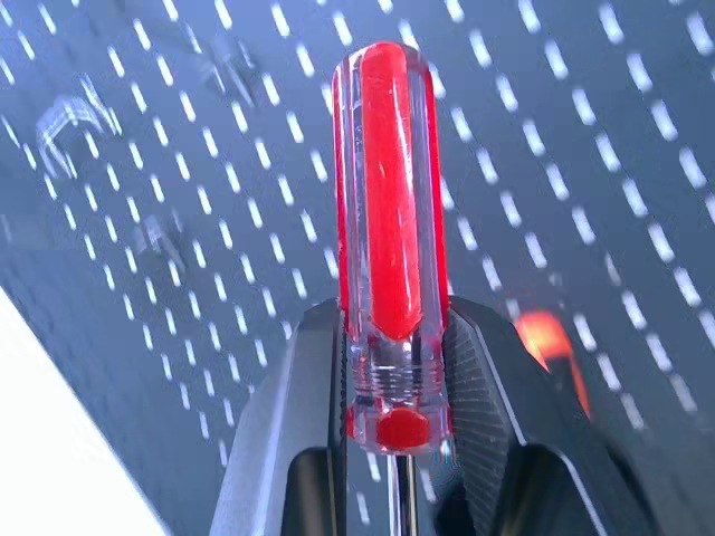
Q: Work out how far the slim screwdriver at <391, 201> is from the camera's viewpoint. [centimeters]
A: 8.9 cm
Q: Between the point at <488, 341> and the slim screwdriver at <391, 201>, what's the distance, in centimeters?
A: 3.3 cm
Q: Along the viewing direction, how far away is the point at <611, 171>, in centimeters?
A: 17.2 cm
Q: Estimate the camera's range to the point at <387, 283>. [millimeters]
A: 89 mm
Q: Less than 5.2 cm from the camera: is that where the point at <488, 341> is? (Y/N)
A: N
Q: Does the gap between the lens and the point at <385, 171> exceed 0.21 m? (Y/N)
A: N
